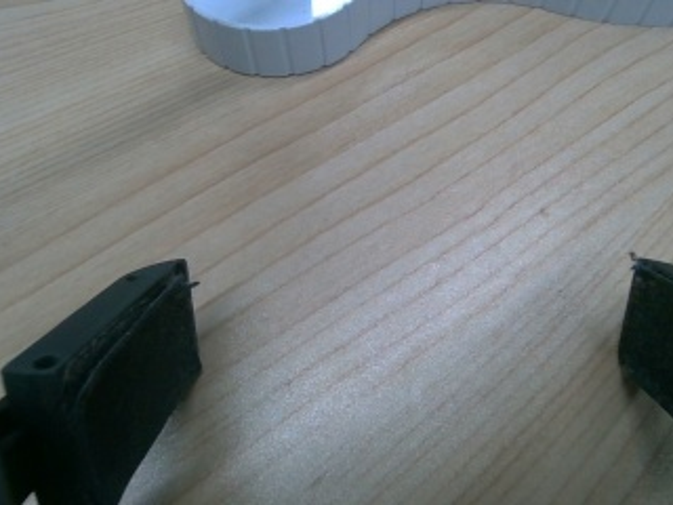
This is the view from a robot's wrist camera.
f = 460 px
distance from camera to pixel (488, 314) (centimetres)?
9.9 centimetres
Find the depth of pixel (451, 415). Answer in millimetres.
90 millimetres
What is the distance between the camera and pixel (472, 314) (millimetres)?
99 millimetres
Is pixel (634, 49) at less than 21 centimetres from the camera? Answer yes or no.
yes
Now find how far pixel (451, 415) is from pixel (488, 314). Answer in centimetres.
2.4 centimetres
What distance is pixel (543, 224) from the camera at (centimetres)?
10.9 centimetres
